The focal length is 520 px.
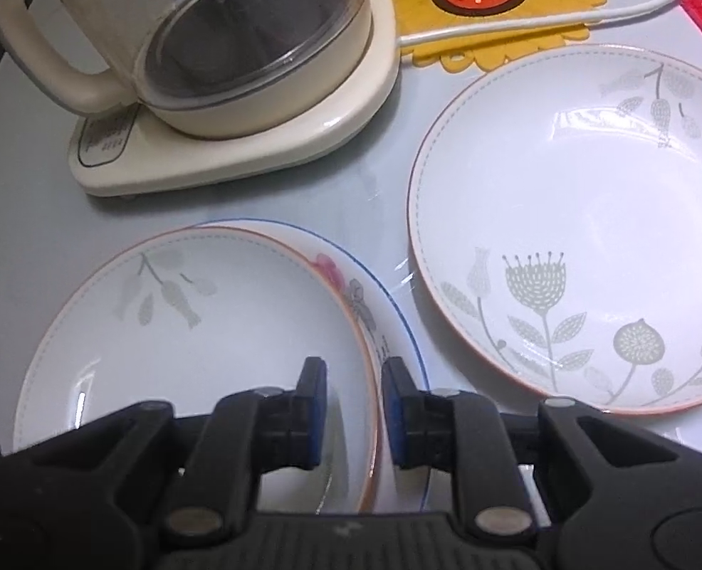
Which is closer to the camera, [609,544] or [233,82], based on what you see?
[609,544]

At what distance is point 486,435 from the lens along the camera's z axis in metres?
0.083

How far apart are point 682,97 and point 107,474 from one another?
285mm

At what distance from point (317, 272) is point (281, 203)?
0.373 feet

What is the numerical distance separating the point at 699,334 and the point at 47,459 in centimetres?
23.4

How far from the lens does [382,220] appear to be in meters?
0.267

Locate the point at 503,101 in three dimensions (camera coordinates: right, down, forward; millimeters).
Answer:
(77, -91, 247)

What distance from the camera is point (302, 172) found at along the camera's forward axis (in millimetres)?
295

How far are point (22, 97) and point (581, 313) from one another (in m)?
0.596

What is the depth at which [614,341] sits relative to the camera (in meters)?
0.206

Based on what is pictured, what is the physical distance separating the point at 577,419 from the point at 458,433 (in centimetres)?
2.2

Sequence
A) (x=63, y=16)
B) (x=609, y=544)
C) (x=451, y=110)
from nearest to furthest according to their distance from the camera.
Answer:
(x=609, y=544), (x=451, y=110), (x=63, y=16)

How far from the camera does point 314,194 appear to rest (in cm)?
28.6

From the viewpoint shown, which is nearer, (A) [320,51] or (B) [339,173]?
(A) [320,51]

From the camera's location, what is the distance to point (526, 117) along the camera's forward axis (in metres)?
0.253

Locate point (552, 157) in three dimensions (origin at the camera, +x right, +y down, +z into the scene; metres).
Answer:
(0.104, -0.064, 0.252)

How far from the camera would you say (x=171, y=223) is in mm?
309

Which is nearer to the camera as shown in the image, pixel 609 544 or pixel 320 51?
pixel 609 544

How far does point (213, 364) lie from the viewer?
0.716 feet

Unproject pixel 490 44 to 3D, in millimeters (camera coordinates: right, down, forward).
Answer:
(88, -150, 299)

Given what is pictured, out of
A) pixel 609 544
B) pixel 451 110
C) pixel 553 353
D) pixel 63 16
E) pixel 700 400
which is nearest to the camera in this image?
pixel 609 544

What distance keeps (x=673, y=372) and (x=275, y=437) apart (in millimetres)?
173

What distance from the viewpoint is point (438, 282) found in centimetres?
21.5
